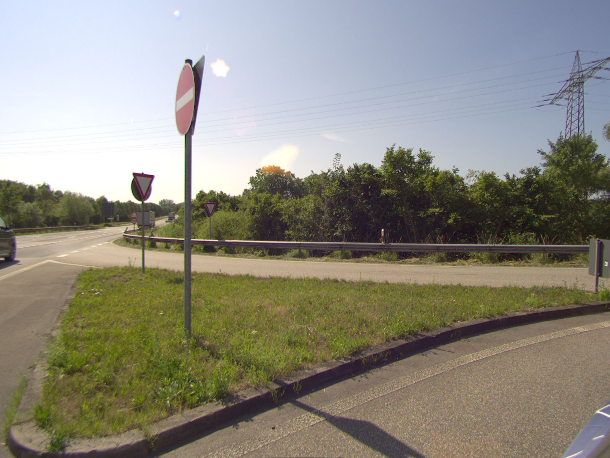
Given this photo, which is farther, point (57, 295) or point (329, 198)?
point (329, 198)

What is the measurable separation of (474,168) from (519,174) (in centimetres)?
301

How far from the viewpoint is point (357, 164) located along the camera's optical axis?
75.6 feet

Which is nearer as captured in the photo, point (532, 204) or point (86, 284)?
point (86, 284)

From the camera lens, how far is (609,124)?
114 ft

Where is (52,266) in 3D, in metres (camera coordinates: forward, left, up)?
(13.07, 8.74, -1.25)

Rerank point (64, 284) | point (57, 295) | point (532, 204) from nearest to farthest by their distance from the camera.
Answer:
point (57, 295), point (64, 284), point (532, 204)

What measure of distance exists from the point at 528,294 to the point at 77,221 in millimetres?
82382

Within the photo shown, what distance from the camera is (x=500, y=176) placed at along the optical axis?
73.9 feet

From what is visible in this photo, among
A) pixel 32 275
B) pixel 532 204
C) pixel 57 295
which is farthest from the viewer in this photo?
pixel 532 204

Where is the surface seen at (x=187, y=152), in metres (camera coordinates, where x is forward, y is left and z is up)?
(4.14, 1.29, 0.80)

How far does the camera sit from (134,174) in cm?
1019

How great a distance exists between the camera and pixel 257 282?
29.6 ft

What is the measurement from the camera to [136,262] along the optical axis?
587 inches

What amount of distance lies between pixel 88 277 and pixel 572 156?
2883 centimetres

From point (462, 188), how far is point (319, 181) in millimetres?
8636

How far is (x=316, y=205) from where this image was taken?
26.1m

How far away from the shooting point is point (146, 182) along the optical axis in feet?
35.0

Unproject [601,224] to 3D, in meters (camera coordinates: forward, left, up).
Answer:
(24.52, -19.15, 0.30)

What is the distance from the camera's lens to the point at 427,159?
21.1 metres

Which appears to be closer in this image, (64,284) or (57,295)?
(57,295)

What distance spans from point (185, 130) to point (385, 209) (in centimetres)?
1902

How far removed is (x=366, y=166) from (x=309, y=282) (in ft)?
49.0
